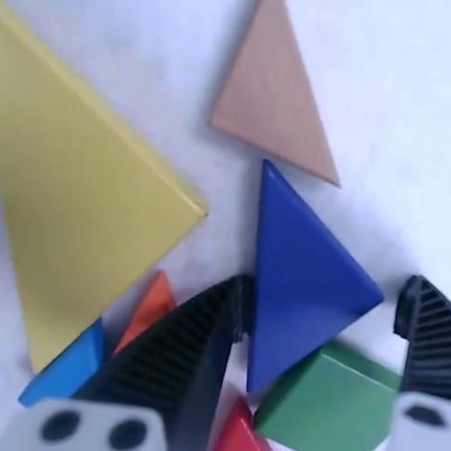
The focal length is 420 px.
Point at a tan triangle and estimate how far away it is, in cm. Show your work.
Location: (274, 99)
Opposite edges: (210, 120), (311, 89)
Size in pixels = √((311 − 210)² + (120 − 89)²) = 106 px
True size ≈ 2.3 cm
Distance = focal length × true size / size in pixels = 420 × 2.3 / 106 = 9.1 cm
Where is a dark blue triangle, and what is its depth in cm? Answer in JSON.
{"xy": [303, 273], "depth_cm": 10.6}
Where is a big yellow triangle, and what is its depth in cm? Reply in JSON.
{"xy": [72, 197], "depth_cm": 9.7}
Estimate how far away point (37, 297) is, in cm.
10.8
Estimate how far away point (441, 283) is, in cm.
11.0
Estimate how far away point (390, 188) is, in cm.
10.0
